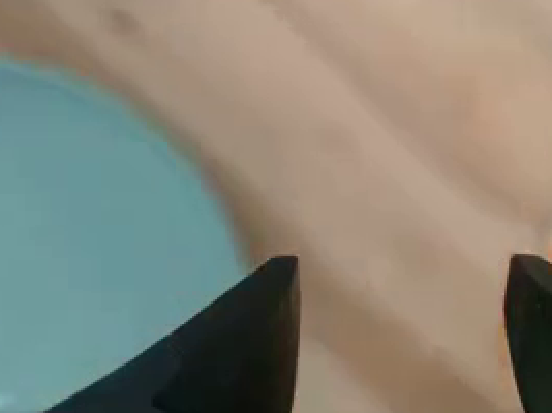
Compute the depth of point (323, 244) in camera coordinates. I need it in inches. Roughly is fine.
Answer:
Estimated at 13 inches.
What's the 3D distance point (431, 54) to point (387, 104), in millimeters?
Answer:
Approximately 31 millimeters.
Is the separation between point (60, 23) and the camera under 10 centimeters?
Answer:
No.
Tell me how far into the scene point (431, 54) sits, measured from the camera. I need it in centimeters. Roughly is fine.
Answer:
Estimated at 31 centimeters.
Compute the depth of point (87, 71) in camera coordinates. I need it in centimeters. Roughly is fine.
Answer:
33 centimeters or so.
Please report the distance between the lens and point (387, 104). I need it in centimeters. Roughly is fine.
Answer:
About 32 centimeters.
